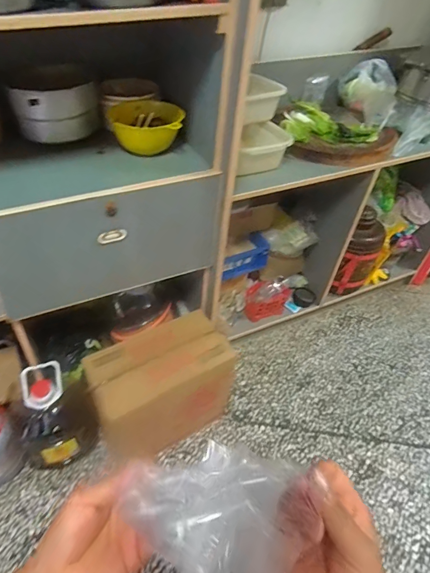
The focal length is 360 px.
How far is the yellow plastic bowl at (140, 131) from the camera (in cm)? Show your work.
Endpoints: (106, 116), (185, 116)
Actual size: about 21.4 cm
Apparent size = 185 - 106 = 79 px
Depth = focal length * actual size / apparent size = 360 * 21.4 / 79 = 97.5 cm
